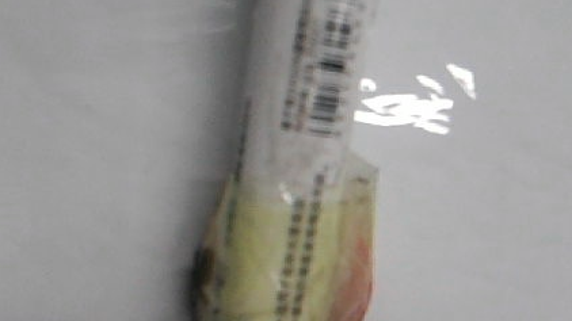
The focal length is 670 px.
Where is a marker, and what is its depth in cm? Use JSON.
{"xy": [288, 260], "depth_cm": 9.0}
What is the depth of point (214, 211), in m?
0.098
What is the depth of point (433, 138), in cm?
10.9
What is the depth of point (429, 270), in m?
0.114
